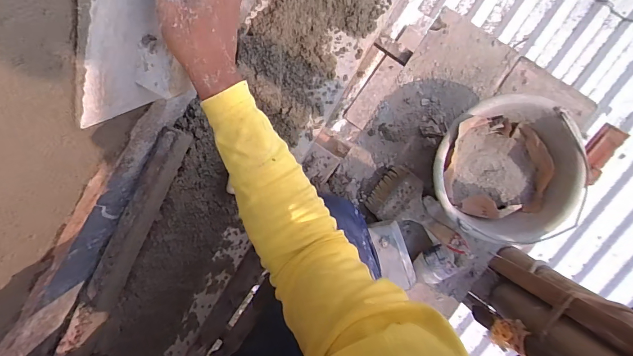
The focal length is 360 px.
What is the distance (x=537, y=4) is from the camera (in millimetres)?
1756

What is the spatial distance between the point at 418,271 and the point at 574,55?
1.753 meters

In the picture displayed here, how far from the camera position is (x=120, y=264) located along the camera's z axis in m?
0.656

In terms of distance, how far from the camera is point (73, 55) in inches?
13.09

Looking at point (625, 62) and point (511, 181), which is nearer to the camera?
point (511, 181)

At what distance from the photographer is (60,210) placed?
456 mm

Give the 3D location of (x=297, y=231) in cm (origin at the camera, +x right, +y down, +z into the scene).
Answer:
(-2.0, 5.8, 38.9)

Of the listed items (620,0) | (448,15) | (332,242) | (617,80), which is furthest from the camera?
(617,80)

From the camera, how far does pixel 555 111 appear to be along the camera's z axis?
59.0 cm

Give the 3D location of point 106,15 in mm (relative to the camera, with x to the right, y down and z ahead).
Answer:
(-194, -151, 331)

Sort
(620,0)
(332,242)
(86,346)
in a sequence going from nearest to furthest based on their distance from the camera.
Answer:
1. (332,242)
2. (86,346)
3. (620,0)

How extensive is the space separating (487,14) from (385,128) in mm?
1471

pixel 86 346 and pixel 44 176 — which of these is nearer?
pixel 44 176

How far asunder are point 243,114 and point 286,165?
73mm

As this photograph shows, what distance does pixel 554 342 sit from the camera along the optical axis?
1.894 ft

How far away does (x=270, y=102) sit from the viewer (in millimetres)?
694

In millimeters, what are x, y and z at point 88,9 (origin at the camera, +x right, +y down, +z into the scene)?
(-200, -148, 313)

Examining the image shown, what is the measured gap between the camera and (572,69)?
1.822 metres

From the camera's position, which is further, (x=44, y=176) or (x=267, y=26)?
(x=267, y=26)

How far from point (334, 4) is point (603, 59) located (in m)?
1.838

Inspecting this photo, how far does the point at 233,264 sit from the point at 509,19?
183.8 centimetres

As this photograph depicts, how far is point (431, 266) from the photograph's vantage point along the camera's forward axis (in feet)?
2.301

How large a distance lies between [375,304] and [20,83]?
34.9cm
